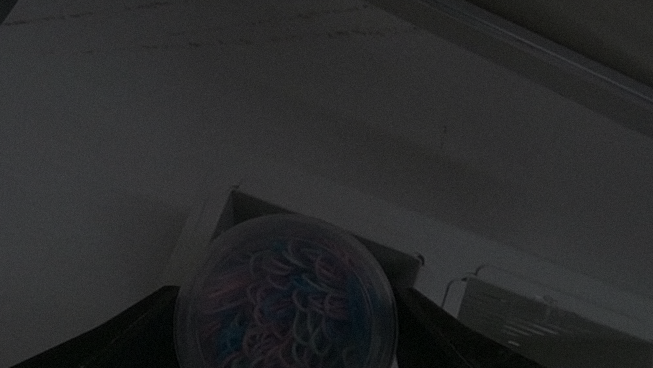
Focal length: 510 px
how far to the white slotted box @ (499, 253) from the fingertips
approximately 88 mm
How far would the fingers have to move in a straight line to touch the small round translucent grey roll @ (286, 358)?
approximately 20 mm
